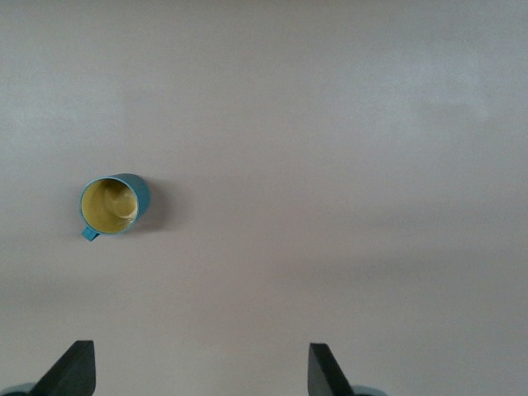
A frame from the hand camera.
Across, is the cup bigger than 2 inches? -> yes
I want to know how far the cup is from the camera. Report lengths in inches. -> I'd estimate 23.2 inches.
